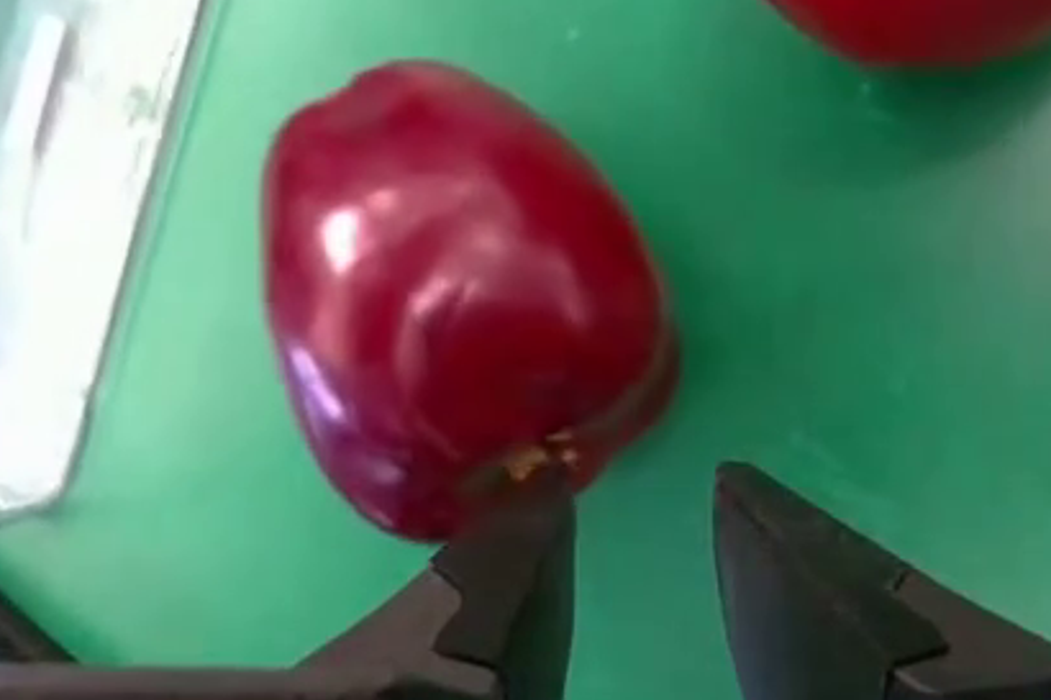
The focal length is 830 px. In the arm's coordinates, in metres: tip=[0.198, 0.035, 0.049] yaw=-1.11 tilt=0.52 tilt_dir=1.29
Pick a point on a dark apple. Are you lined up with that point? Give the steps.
Dark apple: pixel (457, 291)
Going straight down, the gripper lands at: (751, 454)
Error right in the image ≈ -0.030 m
Error up in the image ≈ 0.029 m
Image right, in the arm's axes = (cos(yaw), sin(yaw)) = (cos(-1.11), sin(-1.11)) = (0.445, -0.896)
Image up, in the arm's axes = (-sin(yaw), cos(yaw)) = (0.896, 0.445)
Move = error right × image right + error up × image up = -0.030 × (0.445, -0.896) + 0.029 × (0.896, 0.445) = (0.013, 0.040) m
New position = tip + move = (0.198, 0.035) + (0.013, 0.040) = (0.211, 0.075) m
Length of the move = √(0.013² + 0.040²) = 0.042 m
Lined up (within 0.02 m)? 0.042 ≥ 0.02, so no
